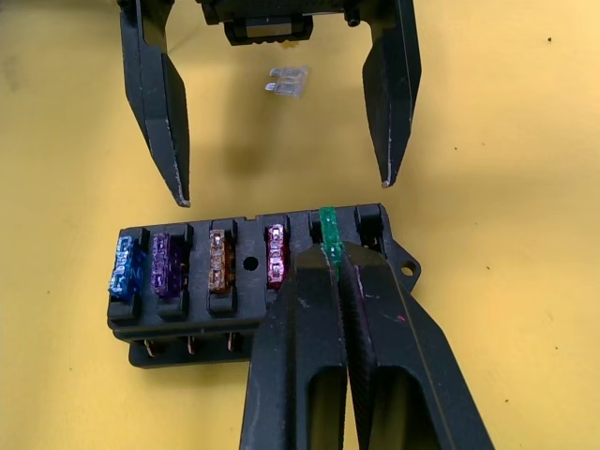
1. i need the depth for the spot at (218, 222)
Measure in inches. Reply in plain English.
About 4.9in from the camera.
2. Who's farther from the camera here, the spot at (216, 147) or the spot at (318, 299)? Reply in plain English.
The spot at (216, 147) is the more distant one.
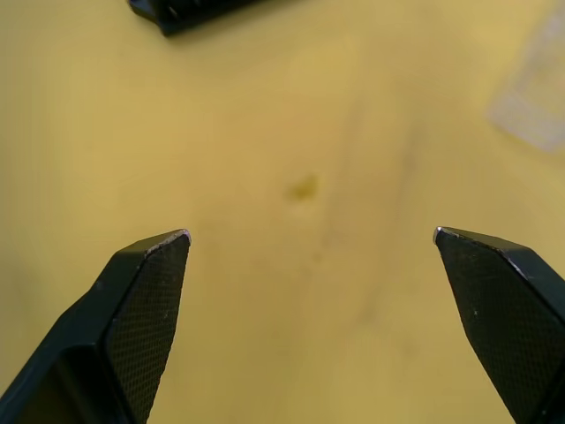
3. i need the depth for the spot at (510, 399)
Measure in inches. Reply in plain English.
About 2.8in from the camera.
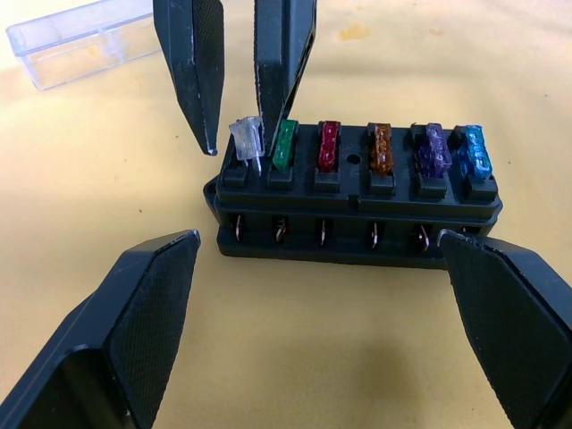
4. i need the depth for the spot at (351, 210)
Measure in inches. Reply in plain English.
About 4.6in from the camera.
